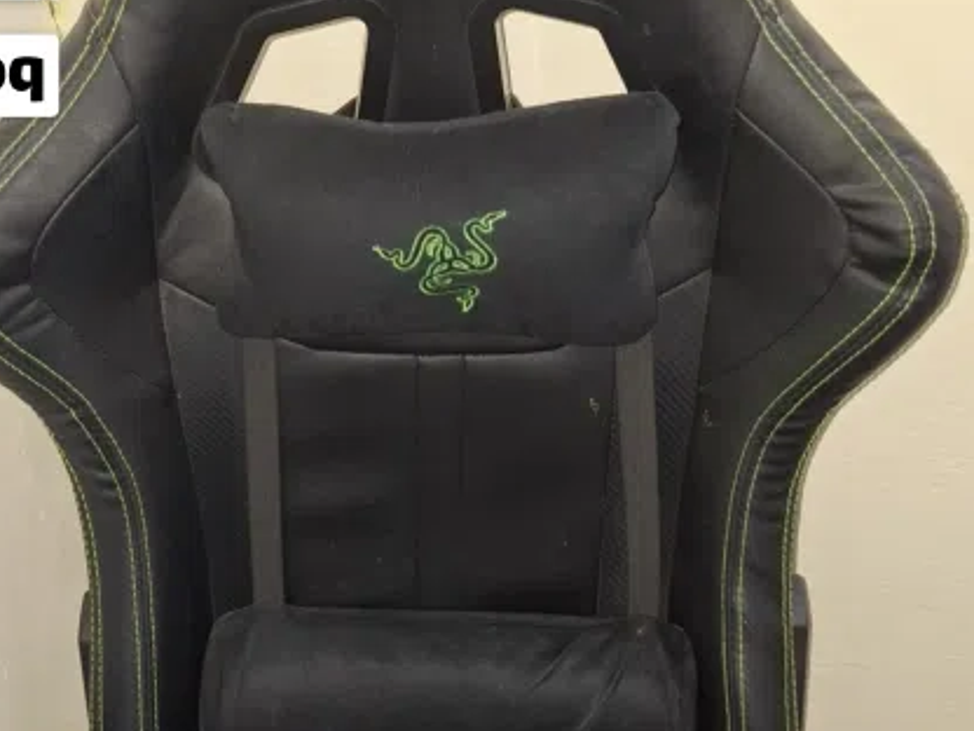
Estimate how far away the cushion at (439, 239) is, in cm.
59.5
